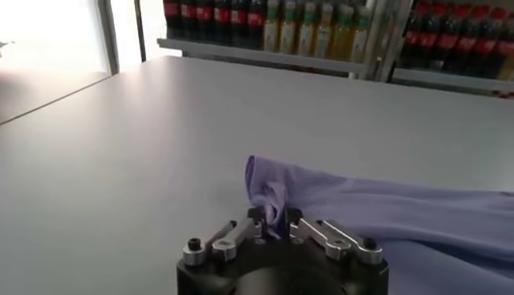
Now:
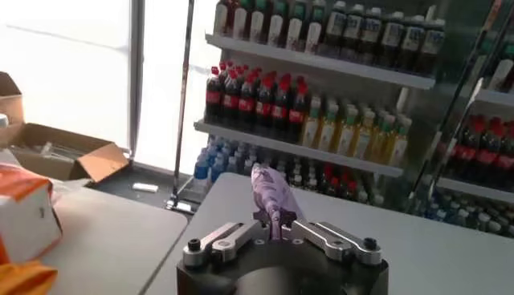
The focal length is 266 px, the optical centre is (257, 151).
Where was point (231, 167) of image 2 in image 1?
hidden
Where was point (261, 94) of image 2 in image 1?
[217, 0]
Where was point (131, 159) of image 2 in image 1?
hidden
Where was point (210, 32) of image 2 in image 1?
out of view
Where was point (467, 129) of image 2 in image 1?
[428, 14]
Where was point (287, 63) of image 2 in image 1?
out of view
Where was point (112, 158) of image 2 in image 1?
hidden
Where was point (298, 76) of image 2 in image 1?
out of view
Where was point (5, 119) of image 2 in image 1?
out of view
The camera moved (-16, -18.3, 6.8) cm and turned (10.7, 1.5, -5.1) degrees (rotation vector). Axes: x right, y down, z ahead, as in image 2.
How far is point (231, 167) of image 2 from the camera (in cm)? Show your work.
Same point in image 1: hidden, so can't triangulate
Depth by eye ~ 117.3 cm
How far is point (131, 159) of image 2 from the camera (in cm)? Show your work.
Same point in image 1: hidden, so can't triangulate
Depth by eye ~ 198.9 cm
